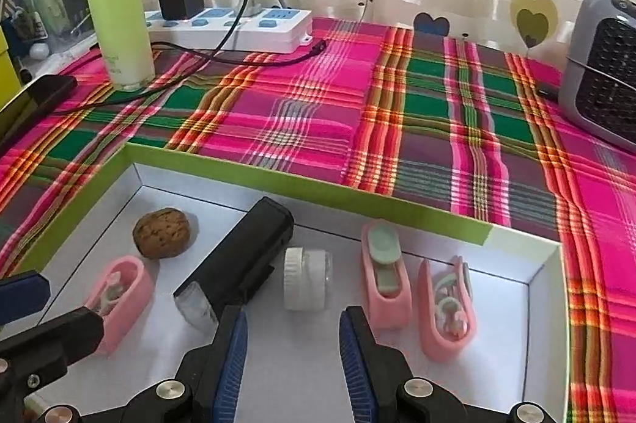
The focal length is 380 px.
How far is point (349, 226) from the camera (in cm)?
18.6
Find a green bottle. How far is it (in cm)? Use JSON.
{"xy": [118, 19], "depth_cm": 27.2}
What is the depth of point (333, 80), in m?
0.308
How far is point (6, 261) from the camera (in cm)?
19.6
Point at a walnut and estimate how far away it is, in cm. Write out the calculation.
Position in the image: (162, 232)
Edge pixels: (154, 211), (170, 258)
Span in the image = sqrt((170 - 154)^2 + (258 - 211)^2) = 50 px
Real span: about 2.4 cm
Distance from the camera = focal length * real span / span in the image = 380 * 2.4 / 50 = 18.2 cm
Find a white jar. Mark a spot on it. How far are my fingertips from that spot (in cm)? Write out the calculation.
Where the fingertips would meet: pixel (292, 327), depth: about 12.9 cm
White jar: pixel (306, 278), depth: about 15.1 cm
Forward = object depth - fingertip depth = 15.1 - 12.9 = 2.2 cm
Right of the fingertips: about 0.6 cm
Down from the fingertips: about -1.4 cm
Distance = sqrt(forward^2 + right^2 + down^2) = sqrt(2.2^2 + 0.6^2 + (-1.4)^2) = 2.7 cm
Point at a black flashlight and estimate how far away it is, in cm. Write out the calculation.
Position in the image: (241, 269)
Edge pixels: (216, 246), (260, 286)
Span in the image = sqrt((260 - 216)^2 + (286 - 246)^2) = 59 px
Real span: about 2.6 cm
Distance from the camera = focal length * real span / span in the image = 380 * 2.6 / 59 = 16.7 cm
